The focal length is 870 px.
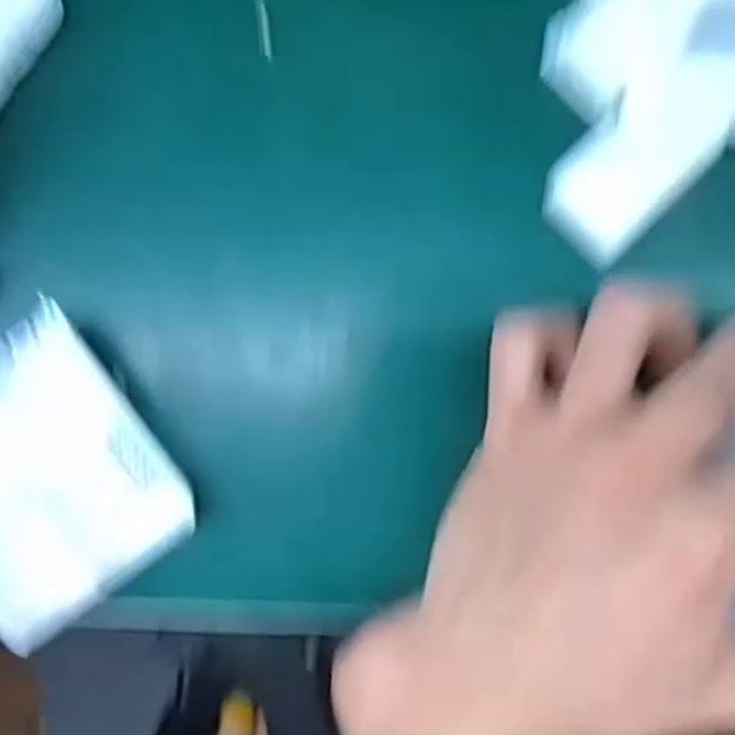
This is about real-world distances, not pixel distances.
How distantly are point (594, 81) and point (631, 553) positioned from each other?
0.144 metres

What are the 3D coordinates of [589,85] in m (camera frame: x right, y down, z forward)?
(0.069, -0.088, 0.268)

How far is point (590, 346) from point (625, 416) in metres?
0.022

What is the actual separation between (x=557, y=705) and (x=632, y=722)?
0.020 metres

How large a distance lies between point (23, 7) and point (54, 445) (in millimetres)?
140

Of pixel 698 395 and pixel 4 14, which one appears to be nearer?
pixel 698 395

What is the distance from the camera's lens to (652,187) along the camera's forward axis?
27.0 centimetres

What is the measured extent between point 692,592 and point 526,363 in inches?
3.00

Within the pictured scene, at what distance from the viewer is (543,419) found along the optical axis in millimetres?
245

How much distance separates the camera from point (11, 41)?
268 mm

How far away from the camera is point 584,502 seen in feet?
0.740

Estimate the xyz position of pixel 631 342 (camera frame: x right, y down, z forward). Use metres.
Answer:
(0.071, -0.007, 0.234)

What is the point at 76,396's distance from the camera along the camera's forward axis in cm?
27.8

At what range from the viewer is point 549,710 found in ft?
0.735

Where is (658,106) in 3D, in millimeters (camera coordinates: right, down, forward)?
(90, -81, 269)

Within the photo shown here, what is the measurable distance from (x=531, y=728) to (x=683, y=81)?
195mm

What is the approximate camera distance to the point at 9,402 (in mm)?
277

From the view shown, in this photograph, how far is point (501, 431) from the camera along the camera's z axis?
0.831 feet

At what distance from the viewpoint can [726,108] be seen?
26.9 centimetres
